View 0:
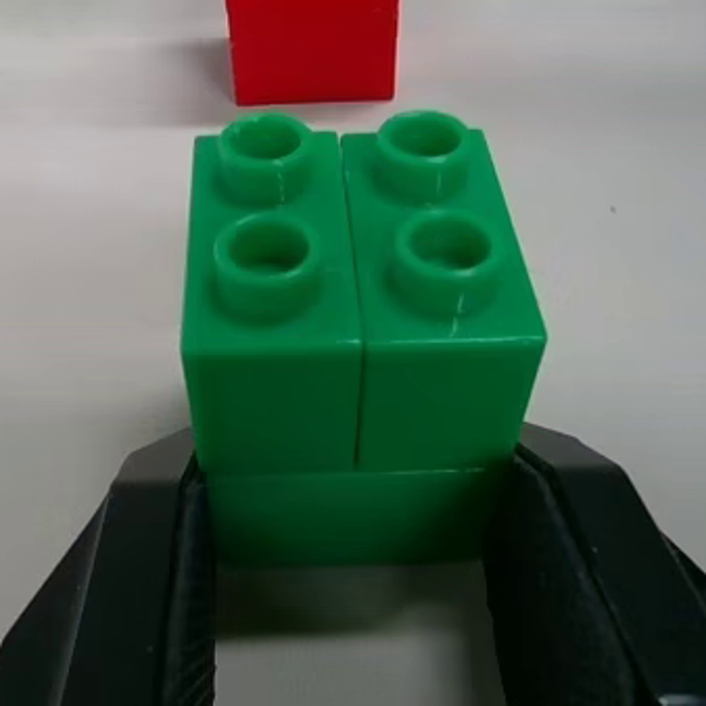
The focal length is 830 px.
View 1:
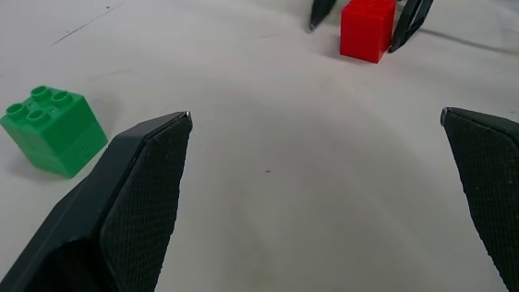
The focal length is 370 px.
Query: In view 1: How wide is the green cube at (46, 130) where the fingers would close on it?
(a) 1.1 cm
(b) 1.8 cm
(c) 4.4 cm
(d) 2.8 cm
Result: c
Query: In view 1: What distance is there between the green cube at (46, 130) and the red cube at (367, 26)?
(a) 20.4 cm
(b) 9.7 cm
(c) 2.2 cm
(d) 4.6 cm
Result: a
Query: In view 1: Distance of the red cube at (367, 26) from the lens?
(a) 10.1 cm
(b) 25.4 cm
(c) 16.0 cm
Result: b
